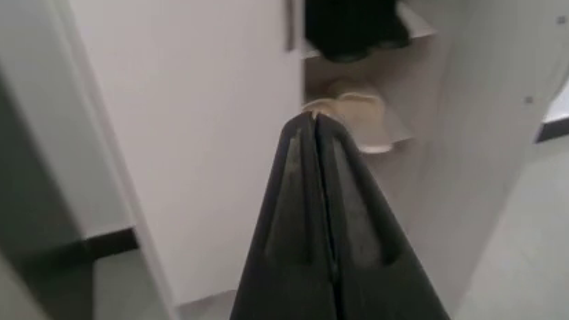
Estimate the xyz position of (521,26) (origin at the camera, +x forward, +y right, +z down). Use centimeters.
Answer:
(51.9, 27.5, -15.5)

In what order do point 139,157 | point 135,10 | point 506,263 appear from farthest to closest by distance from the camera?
point 506,263 > point 139,157 > point 135,10

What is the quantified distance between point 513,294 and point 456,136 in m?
0.48

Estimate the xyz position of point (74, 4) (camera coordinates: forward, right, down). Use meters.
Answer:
(0.419, -0.200, -0.148)

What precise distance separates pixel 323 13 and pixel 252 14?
8.71 inches

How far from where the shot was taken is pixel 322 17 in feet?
2.17

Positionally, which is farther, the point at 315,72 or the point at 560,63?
the point at 315,72

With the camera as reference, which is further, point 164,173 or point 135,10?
point 164,173

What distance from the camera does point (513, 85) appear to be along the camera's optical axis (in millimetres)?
553

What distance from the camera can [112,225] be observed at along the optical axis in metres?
0.98

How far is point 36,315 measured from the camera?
2.277 ft

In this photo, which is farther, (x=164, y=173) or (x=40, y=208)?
(x=40, y=208)

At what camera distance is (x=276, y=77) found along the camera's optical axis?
54.1 centimetres

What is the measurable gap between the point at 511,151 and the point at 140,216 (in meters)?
0.51

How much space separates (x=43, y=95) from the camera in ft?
2.46

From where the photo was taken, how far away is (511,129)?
1.892 feet

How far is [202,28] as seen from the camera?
473mm

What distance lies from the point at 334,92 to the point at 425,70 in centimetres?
19.2

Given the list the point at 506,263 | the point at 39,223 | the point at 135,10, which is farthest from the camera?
the point at 506,263

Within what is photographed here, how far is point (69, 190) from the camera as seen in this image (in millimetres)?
892

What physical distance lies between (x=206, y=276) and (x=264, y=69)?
0.40 m

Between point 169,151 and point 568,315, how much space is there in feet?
2.88

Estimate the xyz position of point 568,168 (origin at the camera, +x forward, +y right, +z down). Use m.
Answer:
(1.177, 0.741, 0.021)
